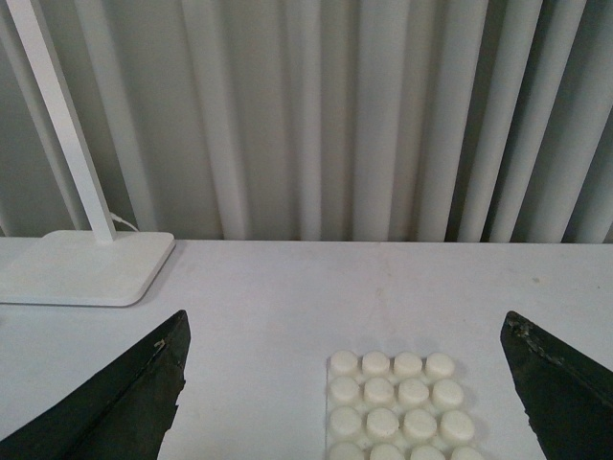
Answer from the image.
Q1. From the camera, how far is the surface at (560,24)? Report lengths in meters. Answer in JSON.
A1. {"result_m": 0.460}

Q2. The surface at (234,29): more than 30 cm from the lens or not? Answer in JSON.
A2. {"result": true}

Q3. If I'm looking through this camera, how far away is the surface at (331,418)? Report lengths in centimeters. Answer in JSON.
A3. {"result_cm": 34.2}

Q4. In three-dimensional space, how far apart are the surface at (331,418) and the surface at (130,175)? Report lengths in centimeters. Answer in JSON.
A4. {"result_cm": 47.9}

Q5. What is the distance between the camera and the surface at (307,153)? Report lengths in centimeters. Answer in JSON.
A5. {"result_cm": 57.6}

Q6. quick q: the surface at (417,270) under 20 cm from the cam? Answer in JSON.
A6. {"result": false}

